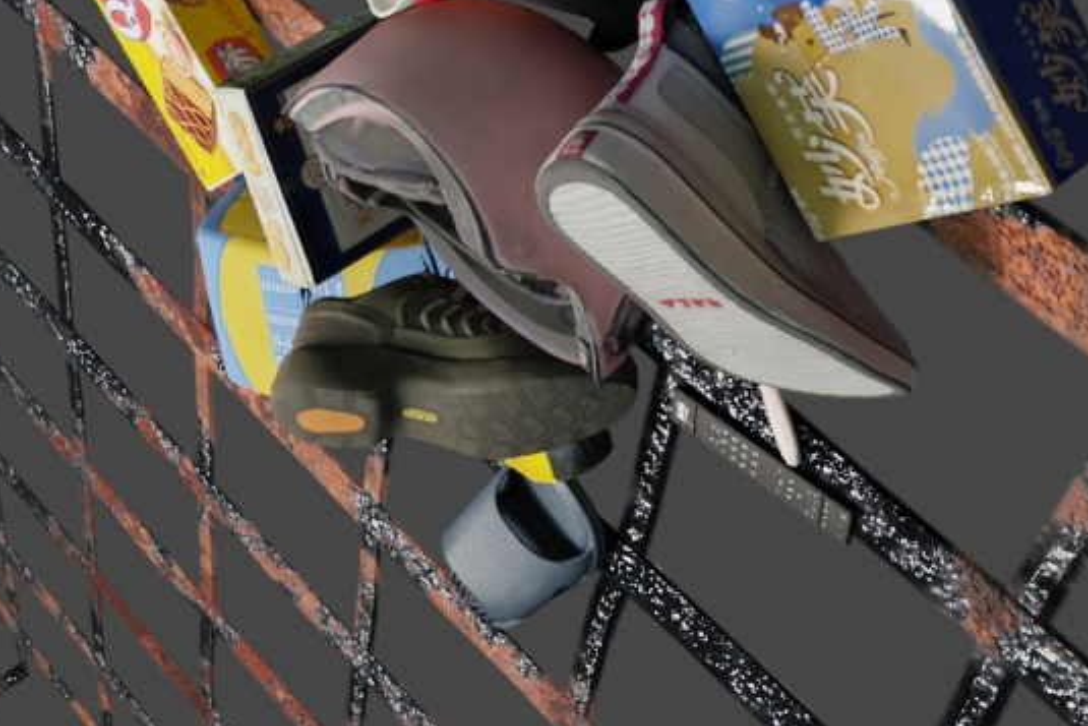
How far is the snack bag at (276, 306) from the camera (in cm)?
139.4
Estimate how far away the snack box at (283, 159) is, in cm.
122.0
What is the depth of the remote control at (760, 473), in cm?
114.3
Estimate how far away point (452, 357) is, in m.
1.195
